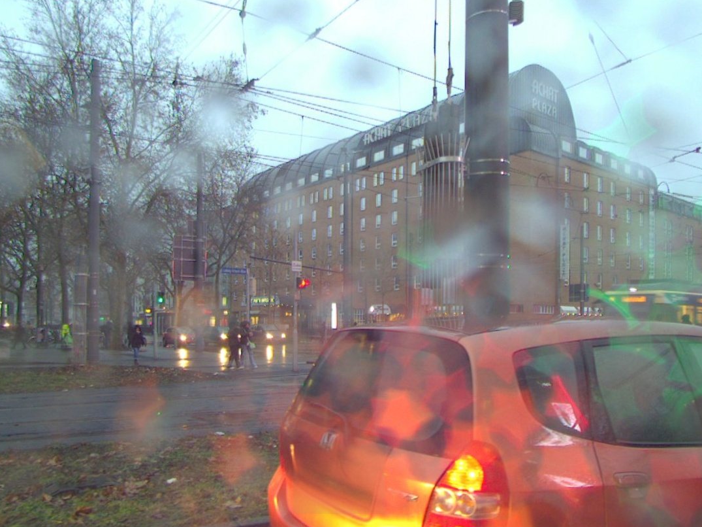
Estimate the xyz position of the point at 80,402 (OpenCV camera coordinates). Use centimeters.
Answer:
(-497, 243, 1131)

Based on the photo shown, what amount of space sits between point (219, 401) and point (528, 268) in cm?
6043

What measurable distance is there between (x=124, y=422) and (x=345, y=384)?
282 inches

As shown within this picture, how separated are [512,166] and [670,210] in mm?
6517

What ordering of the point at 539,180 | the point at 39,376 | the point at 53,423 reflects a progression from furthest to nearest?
the point at 539,180 > the point at 39,376 > the point at 53,423

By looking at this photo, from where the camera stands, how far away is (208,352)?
3807 cm

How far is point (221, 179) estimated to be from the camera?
41987 millimetres

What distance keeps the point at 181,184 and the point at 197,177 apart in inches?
44.1

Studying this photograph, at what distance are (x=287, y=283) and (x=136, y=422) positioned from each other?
39.3 ft

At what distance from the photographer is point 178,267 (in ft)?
125

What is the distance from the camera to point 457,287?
6.34m

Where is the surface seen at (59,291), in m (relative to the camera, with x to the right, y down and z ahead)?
(-21.61, 1.94, 46.11)

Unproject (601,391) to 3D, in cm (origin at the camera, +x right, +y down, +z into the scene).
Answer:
(120, 60, 317)

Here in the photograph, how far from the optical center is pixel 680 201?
466 inches

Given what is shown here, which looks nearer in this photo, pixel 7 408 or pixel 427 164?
pixel 427 164

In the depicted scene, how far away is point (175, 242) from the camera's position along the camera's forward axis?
37912 millimetres

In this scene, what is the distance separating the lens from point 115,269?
1439 inches

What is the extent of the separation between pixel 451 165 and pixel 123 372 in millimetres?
13571

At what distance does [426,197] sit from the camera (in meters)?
6.56

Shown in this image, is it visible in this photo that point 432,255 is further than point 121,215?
No

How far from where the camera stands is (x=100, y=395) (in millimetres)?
12713

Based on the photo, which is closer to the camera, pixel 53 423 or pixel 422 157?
pixel 422 157

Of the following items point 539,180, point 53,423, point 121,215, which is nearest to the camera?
point 53,423
